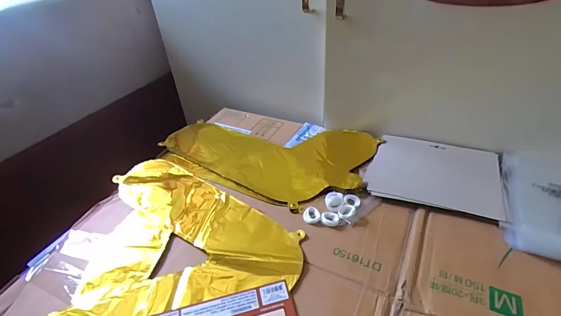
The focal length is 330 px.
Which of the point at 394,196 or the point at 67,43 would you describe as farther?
the point at 67,43

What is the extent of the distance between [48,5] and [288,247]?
0.779m

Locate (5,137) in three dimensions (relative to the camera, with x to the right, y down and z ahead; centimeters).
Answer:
(-65.5, -4.8, 77.9)

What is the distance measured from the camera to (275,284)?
0.410m

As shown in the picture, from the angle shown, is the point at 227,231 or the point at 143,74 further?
the point at 143,74

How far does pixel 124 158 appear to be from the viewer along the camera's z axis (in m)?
1.102

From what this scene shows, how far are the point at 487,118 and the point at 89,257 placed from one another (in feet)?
2.626

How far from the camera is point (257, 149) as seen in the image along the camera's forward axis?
650mm

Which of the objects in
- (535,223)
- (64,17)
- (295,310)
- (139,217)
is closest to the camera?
(295,310)

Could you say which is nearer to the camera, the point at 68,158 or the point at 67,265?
the point at 67,265

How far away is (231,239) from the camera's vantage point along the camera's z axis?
47.2cm

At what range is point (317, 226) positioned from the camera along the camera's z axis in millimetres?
487

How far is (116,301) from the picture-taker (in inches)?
16.03

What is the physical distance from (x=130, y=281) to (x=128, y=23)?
868 mm

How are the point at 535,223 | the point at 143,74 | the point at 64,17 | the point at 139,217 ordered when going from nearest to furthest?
the point at 535,223 → the point at 139,217 → the point at 64,17 → the point at 143,74

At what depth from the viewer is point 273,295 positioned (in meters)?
0.398

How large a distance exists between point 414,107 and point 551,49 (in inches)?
10.32

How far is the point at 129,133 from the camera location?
1106mm

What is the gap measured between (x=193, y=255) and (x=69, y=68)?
77.2cm

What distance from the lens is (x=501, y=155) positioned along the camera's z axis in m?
0.577

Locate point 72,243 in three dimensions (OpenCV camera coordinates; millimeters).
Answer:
(-317, 129, 497)

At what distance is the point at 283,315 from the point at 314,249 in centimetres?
10.3

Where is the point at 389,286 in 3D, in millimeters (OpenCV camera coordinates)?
(135, 159, 404)
